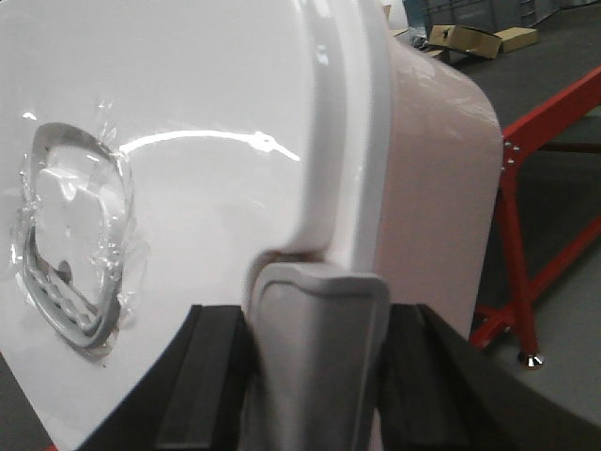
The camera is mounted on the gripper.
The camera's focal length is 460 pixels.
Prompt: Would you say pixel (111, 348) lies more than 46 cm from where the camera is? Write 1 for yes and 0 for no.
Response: 0

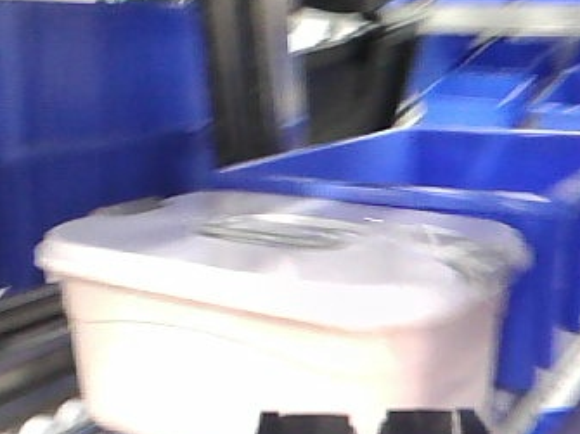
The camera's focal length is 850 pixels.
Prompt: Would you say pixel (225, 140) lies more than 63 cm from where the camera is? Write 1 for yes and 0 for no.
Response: 1

